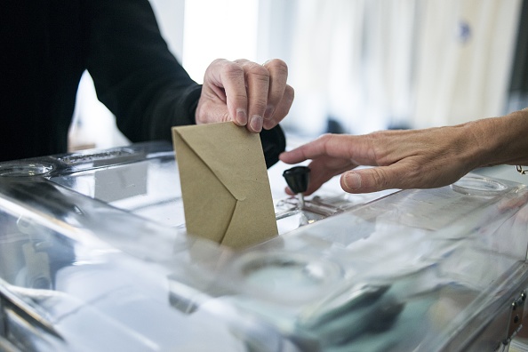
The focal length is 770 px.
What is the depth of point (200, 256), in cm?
65.2
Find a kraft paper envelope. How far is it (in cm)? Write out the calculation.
Pixel: (224, 184)
Endpoints: (201, 124), (249, 245)
Span in pixels = √((249 − 201)² + (245 − 124)²) = 130 px
True span ≈ 12.6 cm
Depth = focal length × true span / span in pixels = 770 × 12.6 / 130 = 74.6 cm
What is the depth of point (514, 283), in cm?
84.2
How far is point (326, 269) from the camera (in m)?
0.651
